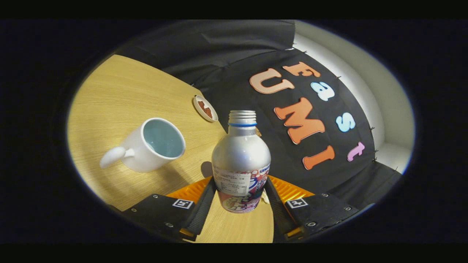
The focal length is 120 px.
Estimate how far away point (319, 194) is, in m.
0.07
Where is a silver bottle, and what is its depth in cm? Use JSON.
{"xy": [241, 160], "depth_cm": 10.6}
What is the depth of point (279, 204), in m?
0.08
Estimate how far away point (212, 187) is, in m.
0.12
